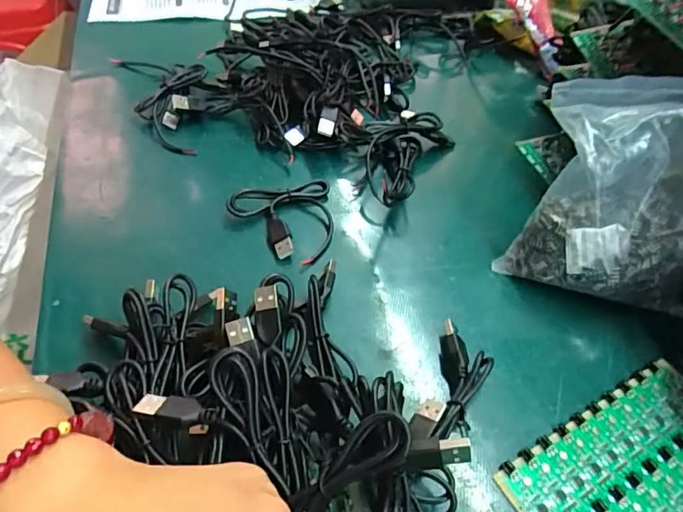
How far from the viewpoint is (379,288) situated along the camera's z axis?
33.6 cm

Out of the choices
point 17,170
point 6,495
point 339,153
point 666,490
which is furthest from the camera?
point 17,170

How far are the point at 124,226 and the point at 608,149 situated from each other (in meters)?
0.32

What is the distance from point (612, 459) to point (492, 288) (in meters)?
0.12

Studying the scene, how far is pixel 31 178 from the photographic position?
1.856 feet

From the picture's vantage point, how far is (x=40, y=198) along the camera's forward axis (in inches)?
22.72

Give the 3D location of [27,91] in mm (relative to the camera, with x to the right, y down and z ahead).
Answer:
(-395, -207, 622)

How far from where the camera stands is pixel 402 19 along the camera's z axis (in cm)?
57.6

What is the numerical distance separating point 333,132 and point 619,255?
0.24 metres

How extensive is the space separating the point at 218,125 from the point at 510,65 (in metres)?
0.35

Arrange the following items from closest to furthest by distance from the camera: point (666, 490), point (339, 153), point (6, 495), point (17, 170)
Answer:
point (6, 495) → point (666, 490) → point (339, 153) → point (17, 170)

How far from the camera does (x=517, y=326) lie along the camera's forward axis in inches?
12.86

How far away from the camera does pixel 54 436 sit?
0.599 ft

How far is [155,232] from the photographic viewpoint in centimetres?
35.6

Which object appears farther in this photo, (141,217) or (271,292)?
(141,217)

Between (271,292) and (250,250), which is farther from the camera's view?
(250,250)

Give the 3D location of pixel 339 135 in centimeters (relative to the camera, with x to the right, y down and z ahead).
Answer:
(-0.1, -10.4, 42.3)

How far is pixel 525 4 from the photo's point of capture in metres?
0.53

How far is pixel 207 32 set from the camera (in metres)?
0.58

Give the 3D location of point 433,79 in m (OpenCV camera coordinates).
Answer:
(0.108, -0.209, 0.581)

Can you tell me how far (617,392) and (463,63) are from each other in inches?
16.37

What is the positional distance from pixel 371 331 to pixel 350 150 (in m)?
0.18

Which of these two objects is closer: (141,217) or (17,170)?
(141,217)
